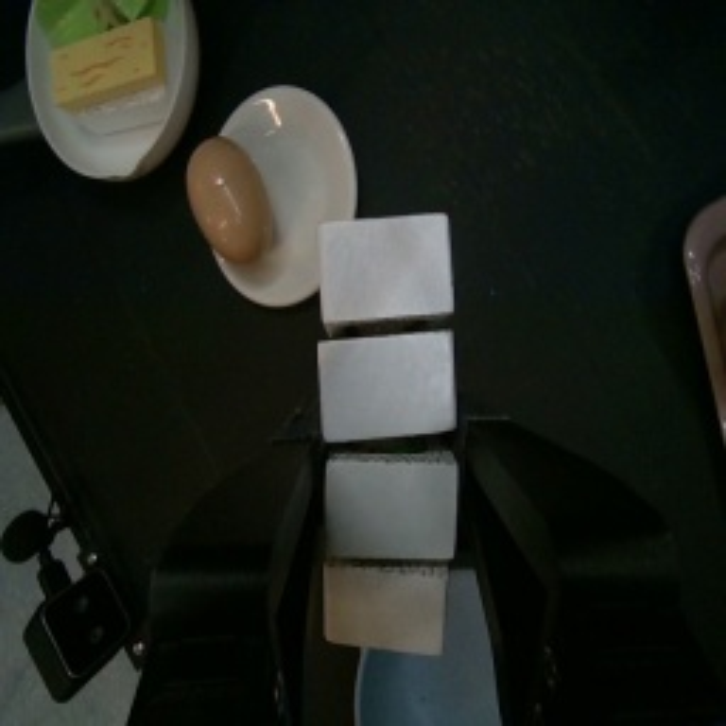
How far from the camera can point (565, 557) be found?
7.1 cm

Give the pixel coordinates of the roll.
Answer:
(387,384)

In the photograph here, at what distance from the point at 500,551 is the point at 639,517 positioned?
41mm

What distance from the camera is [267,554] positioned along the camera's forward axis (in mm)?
73

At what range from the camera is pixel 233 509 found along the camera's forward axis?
0.277ft

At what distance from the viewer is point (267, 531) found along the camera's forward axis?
0.255 feet

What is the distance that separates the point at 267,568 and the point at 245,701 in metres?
0.01

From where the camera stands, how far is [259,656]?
2.73 inches

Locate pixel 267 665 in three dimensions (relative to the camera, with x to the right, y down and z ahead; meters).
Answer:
(-0.015, 0.036, 0.070)

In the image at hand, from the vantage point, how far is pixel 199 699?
0.07 meters

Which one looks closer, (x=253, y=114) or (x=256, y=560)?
(x=256, y=560)

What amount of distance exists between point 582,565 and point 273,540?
51 millimetres

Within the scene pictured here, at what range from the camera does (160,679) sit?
67 mm

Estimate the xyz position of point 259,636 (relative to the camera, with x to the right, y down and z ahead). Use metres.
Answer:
(-0.017, 0.033, 0.070)

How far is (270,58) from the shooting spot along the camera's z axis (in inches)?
13.32
